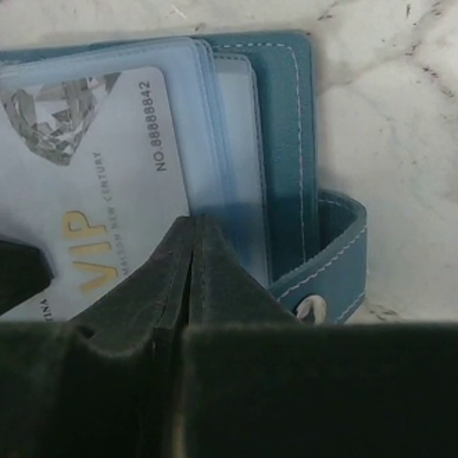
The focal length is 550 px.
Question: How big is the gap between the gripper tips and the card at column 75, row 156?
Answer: 3.8 centimeters

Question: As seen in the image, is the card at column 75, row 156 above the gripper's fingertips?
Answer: yes

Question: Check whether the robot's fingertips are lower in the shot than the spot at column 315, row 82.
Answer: yes

